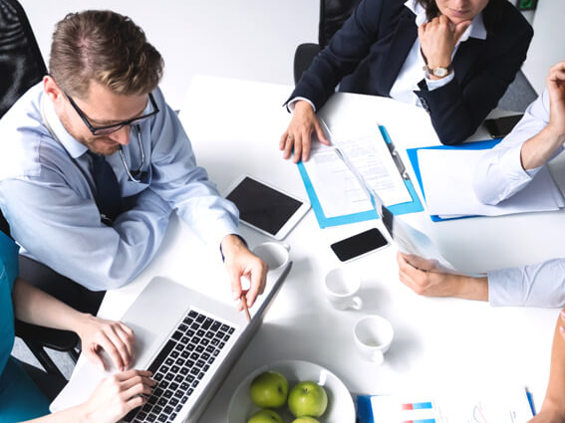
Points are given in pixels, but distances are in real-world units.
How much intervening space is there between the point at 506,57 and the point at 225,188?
0.99 metres

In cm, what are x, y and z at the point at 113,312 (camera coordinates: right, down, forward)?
(-38, 23, 143)

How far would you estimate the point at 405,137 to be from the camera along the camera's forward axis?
184 centimetres

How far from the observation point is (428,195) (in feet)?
5.44

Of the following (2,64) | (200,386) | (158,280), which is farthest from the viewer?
(2,64)

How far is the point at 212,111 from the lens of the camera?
6.22ft

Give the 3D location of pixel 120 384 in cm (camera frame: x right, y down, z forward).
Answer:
(-30, 32, 116)

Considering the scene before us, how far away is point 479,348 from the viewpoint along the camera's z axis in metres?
1.35

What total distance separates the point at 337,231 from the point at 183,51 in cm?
178

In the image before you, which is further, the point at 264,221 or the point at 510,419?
the point at 264,221

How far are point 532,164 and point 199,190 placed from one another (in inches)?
34.2

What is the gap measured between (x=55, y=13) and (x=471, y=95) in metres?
2.00

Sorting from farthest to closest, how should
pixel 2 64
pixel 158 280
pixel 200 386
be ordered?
pixel 2 64 > pixel 158 280 > pixel 200 386

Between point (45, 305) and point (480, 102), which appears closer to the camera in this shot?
point (45, 305)

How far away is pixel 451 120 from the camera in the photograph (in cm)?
176

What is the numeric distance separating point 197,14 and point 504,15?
5.33 ft

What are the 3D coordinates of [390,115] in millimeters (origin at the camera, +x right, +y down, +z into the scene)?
(335, -297, 1896)

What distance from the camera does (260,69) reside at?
10.0ft

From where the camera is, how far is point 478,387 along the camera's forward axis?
4.20ft

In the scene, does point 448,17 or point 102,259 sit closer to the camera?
point 102,259

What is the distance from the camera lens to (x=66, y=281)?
1608 mm

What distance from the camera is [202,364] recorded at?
1223 mm

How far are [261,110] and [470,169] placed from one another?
2.15 ft
